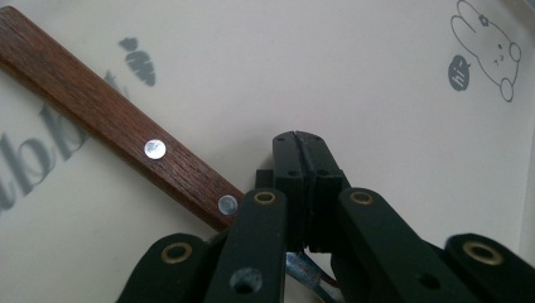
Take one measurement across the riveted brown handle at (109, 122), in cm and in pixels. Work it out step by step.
Physical size ≈ 1.4 cm
Opposite edges: (98, 137), (127, 100)
Size in pixels = √((127 − 98)² + (137 − 100)²) = 47 px
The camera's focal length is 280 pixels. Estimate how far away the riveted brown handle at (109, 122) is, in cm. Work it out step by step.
Distance from the camera = focal length × physical size / size in pixels = 280 × 1.4 / 47 = 8.3 cm
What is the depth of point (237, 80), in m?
0.12
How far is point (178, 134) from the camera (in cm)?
10.0
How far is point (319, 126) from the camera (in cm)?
12.5
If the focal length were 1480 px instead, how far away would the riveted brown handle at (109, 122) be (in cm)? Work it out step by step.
Distance from the camera = focal length × physical size / size in pixels = 1480 × 1.4 / 47 = 44.1 cm
